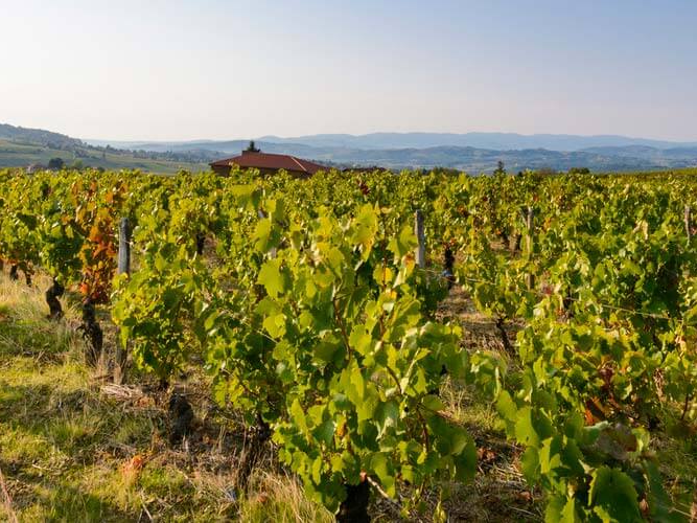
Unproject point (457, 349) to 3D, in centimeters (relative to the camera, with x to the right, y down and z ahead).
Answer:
(46, 38, 249)

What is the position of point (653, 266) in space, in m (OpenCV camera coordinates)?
(3.04, 0.05, 5.78)

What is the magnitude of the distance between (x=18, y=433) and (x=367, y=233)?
13.5 ft

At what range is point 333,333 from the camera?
296 centimetres

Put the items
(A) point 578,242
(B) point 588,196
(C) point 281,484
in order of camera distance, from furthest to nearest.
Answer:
(B) point 588,196 → (A) point 578,242 → (C) point 281,484

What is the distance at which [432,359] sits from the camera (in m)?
2.47

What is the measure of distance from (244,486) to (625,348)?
9.23ft

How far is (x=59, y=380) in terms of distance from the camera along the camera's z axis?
6.36 m

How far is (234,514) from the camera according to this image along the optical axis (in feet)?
13.1

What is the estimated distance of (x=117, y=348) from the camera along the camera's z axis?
20.7 ft

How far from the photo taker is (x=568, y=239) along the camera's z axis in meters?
6.94

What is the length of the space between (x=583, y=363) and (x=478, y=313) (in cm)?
609

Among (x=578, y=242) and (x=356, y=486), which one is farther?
(x=578, y=242)

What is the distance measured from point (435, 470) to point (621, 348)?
1.49 metres

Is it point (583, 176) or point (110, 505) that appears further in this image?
point (583, 176)

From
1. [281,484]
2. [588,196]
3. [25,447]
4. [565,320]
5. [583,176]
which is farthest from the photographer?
[583,176]

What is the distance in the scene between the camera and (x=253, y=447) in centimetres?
444

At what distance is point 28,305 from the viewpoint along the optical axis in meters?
9.08

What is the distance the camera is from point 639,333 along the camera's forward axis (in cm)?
486

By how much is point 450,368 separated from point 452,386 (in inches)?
157

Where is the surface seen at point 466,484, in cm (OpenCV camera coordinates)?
(87, 165, 432)

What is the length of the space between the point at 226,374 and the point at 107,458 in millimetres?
1281

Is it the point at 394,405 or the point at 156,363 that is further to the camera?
the point at 156,363
